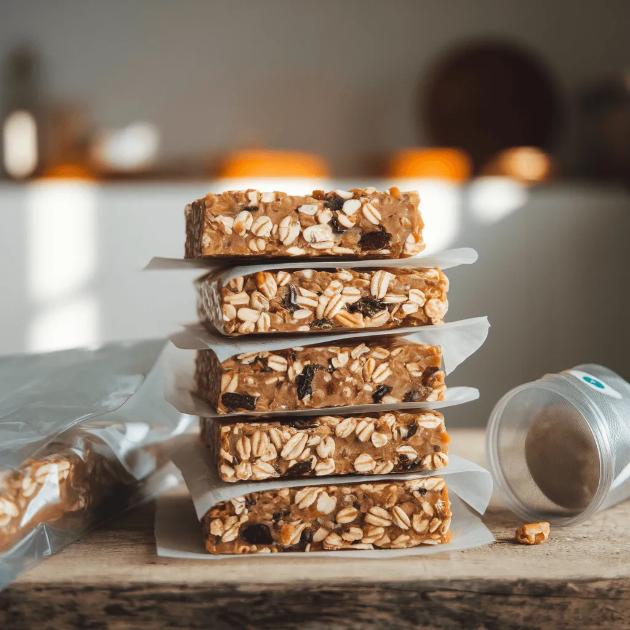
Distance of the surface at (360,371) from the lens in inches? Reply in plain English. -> In camera coordinates, the surface at (360,371) has a depth of 14.6 inches.
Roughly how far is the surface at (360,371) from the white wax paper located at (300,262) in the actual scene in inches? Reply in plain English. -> The vector from the surface at (360,371) to the white wax paper located at (300,262) has a length of 1.6 inches.
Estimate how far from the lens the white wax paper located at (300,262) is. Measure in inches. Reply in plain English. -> Along the camera's viewing axis, the white wax paper located at (300,262) is 14.6 inches out.
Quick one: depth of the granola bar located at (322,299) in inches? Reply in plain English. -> The distance between the lens and the granola bar located at (322,299) is 14.5 inches.
